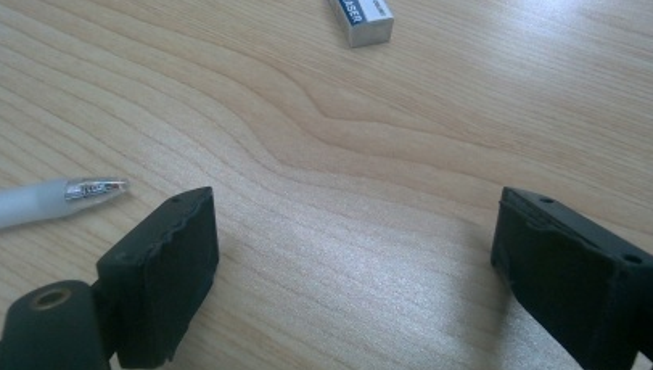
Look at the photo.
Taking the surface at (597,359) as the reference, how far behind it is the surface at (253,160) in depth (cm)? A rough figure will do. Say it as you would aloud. six centimetres
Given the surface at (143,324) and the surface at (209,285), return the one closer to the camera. the surface at (143,324)
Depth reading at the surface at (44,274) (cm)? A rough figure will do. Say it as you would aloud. ten centimetres
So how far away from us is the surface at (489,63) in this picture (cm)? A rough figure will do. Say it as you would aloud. fourteen centimetres
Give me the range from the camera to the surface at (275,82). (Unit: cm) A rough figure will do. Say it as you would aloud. fourteen centimetres
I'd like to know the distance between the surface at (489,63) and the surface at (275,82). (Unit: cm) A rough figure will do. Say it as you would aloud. nine centimetres
